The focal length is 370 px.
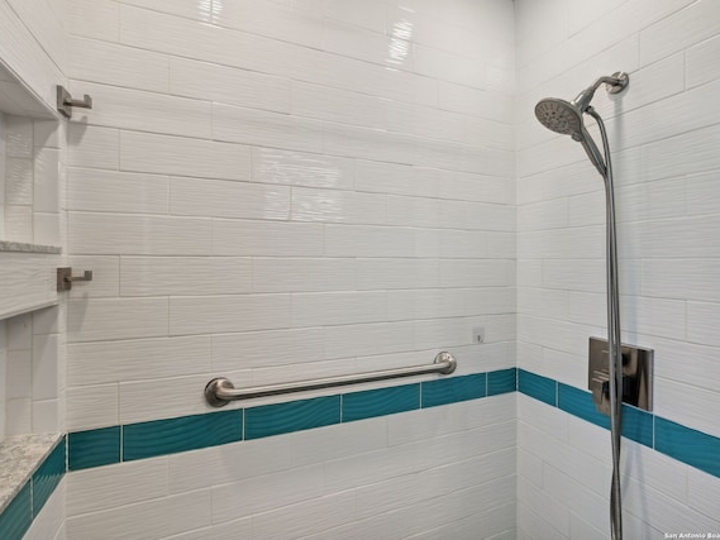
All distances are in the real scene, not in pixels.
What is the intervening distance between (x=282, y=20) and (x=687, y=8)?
3.35ft

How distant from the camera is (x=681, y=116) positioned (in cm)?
87

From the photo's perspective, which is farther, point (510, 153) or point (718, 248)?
point (510, 153)

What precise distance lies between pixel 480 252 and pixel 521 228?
195 mm

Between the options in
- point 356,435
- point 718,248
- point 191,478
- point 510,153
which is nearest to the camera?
point 718,248

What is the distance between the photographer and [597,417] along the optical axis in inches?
42.3

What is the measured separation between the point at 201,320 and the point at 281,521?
62 cm

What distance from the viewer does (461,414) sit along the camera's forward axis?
1278 mm

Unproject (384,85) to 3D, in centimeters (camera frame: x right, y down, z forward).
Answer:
(8, -58, 116)

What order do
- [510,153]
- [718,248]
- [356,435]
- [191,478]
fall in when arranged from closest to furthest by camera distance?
[718,248] < [191,478] < [356,435] < [510,153]

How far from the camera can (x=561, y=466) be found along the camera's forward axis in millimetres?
1193

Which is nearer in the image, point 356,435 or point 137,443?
point 137,443

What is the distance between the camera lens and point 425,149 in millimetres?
1216

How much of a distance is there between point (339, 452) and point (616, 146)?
1.20 metres

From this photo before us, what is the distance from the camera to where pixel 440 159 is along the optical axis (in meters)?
1.24

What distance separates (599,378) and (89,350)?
1.36 metres

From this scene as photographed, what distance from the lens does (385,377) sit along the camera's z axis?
1.10 metres

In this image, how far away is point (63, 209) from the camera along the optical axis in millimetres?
864

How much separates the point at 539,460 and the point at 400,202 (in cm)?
102

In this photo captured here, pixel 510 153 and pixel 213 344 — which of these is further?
pixel 510 153

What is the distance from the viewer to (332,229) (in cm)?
110

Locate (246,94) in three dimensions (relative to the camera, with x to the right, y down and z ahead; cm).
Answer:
(-31, -48, 101)

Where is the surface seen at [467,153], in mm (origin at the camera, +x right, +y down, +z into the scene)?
(379, -409, 1280)
